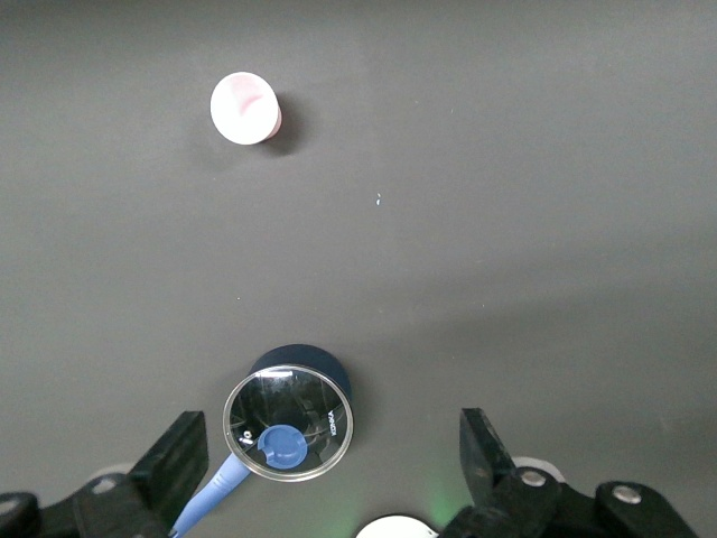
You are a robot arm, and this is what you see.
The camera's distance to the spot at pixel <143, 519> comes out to 3.4 inches.
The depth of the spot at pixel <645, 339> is 24.8 inches.
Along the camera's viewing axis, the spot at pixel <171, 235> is 23.4 inches out.
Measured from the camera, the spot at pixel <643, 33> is 21.1 inches away.
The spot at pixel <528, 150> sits 22.4 inches from the camera.
